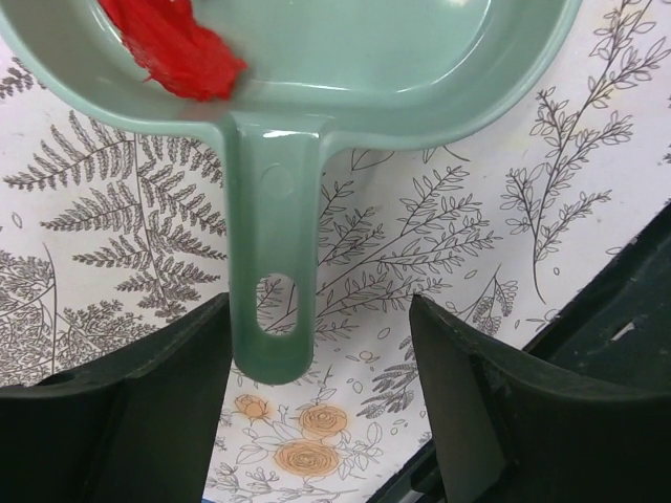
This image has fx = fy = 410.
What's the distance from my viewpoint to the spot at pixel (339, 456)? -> 245mm.
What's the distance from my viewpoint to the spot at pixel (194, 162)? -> 146mm.
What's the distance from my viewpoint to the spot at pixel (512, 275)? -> 165mm.
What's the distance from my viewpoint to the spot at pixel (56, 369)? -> 213mm.
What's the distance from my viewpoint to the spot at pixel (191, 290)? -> 178mm.
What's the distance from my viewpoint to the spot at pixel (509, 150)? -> 138mm.
